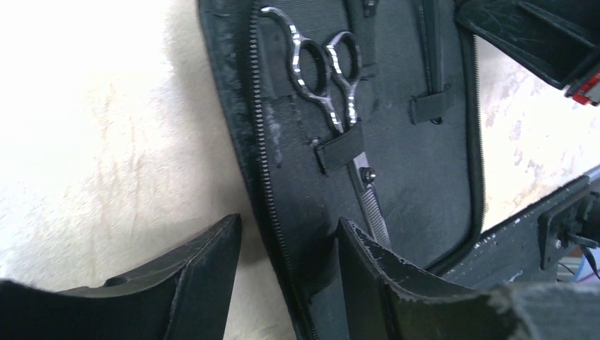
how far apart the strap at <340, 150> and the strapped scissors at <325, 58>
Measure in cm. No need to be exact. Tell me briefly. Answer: That's roughly 5 centimetres.
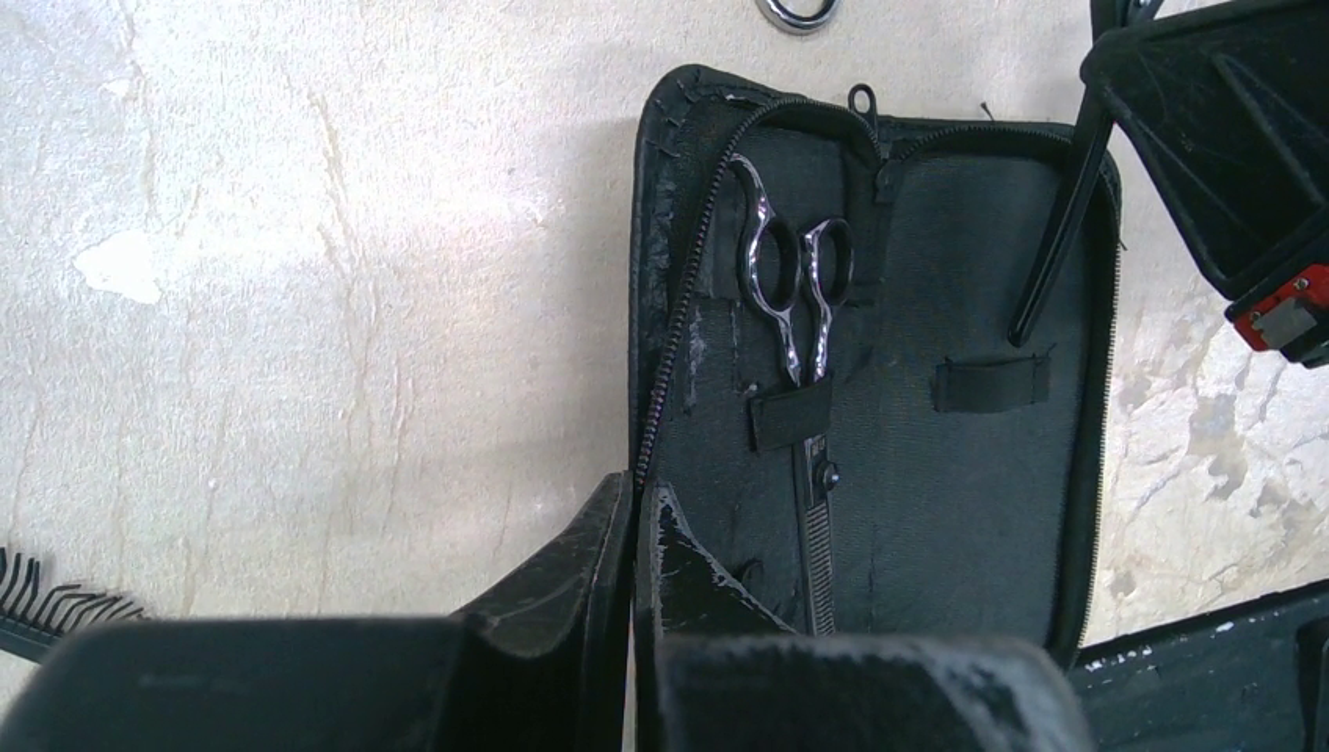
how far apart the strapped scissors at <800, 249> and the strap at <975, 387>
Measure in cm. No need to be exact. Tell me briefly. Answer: That's roughly 9 centimetres.
